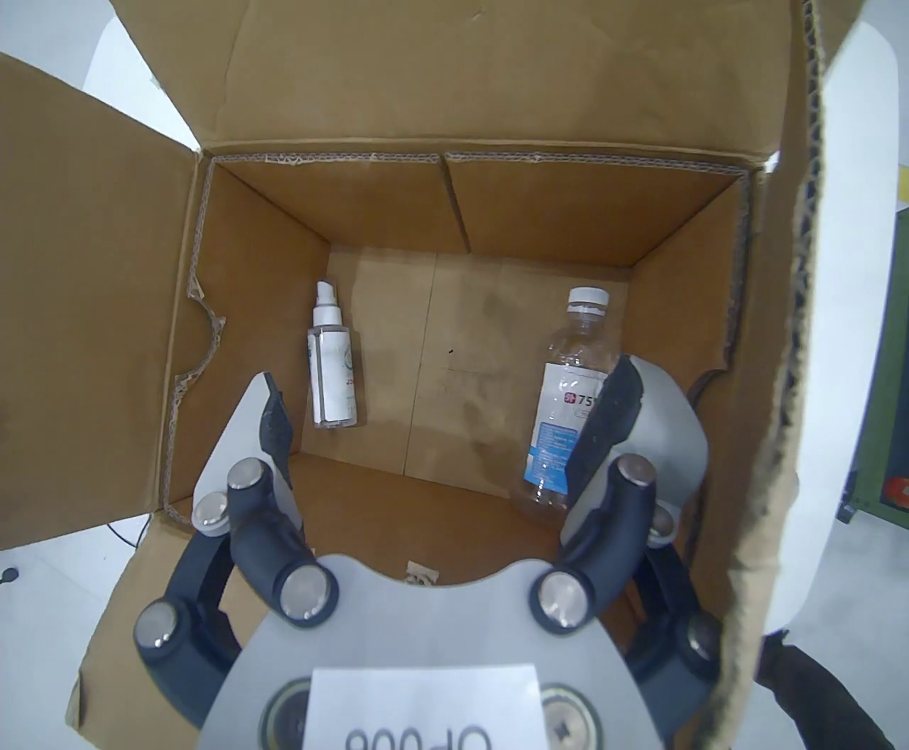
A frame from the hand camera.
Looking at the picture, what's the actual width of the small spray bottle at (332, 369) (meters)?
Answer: 0.039 m
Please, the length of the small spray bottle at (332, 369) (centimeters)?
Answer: 13.9 cm
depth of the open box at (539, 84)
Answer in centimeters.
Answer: 13.5 cm
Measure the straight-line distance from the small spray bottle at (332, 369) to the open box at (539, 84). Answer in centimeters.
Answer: 25.6 cm
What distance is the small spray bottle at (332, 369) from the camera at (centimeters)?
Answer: 31.1 cm
